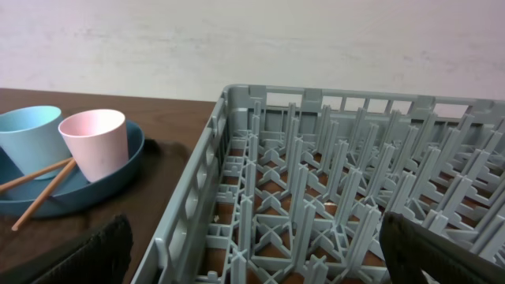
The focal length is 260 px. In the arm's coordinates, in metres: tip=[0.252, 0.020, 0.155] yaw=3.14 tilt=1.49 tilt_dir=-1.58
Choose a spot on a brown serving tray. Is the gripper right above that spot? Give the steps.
Brown serving tray: pixel (140, 201)
Where the gripper would land: below the image
Offset right in the image ≈ -0.139 m
Offset up in the image ≈ 0.182 m
Image right, in the arm's axes = (cos(yaw), sin(yaw)) = (cos(3.14), sin(3.14)) = (-1.000, 0.002)
Image up, in the arm's axes = (-sin(yaw), cos(yaw)) = (-0.002, -1.000)
Move = offset right × image right + offset up × image up = -0.139 × (-1.000, 0.002) + 0.182 × (-0.002, -1.000) = (0.139, -0.182) m
Goal = tip + move = (0.252, 0.020) + (0.139, -0.182) = (0.391, -0.162) m
Length of the move = √(0.139² + (-0.182)²) = 0.229 m
Lined up (within 0.02 m)? 0.229 ≥ 0.02, so no
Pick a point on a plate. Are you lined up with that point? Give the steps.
Plate: pixel (77, 193)
Where the gripper would land: below the image
Offset right in the image ≈ -0.188 m
Offset up in the image ≈ 0.149 m
Image right, in the arm's axes = (cos(yaw), sin(yaw)) = (cos(3.14), sin(3.14)) = (-1.000, 0.002)
Image up, in the arm's axes = (-sin(yaw), cos(yaw)) = (-0.002, -1.000)
Move = offset right × image right + offset up × image up = -0.188 × (-1.000, 0.002) + 0.149 × (-0.002, -1.000) = (0.188, -0.149) m
Goal = tip + move = (0.252, 0.020) + (0.188, -0.149) = (0.440, -0.129) m
Length of the move = √(0.188² + (-0.149)²) = 0.240 m
Lined up (within 0.02 m)? 0.240 ≥ 0.02, so no
